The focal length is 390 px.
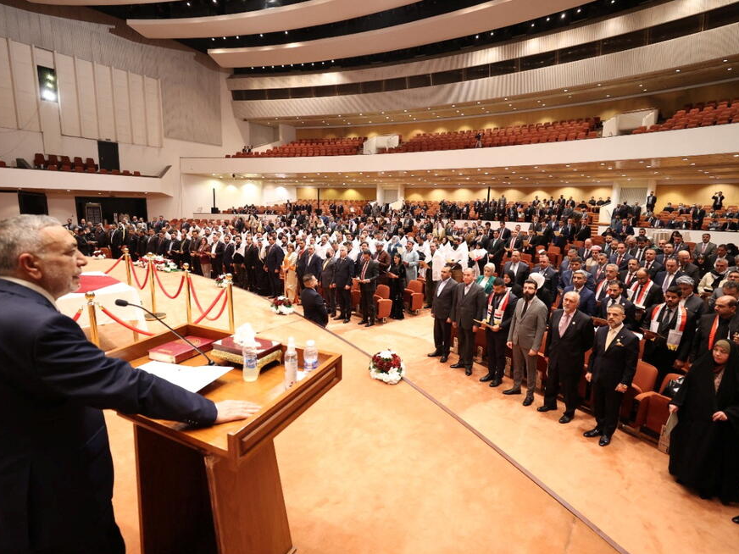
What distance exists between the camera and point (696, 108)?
14695 mm

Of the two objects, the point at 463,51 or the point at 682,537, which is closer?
the point at 682,537

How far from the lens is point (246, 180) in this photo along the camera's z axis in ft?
86.3

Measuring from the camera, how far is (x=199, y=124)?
24.1 meters

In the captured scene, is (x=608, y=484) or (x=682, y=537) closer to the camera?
(x=682, y=537)

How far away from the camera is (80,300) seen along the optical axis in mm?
4437

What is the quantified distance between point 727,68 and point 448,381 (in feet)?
59.3

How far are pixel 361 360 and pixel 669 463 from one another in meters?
3.16

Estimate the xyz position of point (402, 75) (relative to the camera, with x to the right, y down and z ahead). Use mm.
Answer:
(1858, -11425, 22165)

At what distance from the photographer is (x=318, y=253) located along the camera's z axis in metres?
9.88

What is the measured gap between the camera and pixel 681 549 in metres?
2.81

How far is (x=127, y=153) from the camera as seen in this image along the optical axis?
20741 mm

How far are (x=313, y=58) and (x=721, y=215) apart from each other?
20.6m

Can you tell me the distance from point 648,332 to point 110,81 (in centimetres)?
2474

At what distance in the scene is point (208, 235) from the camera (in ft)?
40.9

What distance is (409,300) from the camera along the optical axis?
339 inches

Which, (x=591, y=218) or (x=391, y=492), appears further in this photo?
(x=591, y=218)

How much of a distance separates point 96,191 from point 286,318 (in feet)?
58.0

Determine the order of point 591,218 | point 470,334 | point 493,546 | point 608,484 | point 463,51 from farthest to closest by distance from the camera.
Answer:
point 463,51 → point 591,218 → point 470,334 → point 608,484 → point 493,546

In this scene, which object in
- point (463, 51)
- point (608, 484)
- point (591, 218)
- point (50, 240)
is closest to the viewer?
point (50, 240)

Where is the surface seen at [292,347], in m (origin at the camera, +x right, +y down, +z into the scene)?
(-0.33, 0.31, 1.71)

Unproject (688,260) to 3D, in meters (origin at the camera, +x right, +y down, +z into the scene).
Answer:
(5.75, -0.30, 7.01)

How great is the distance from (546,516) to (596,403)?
2120 mm
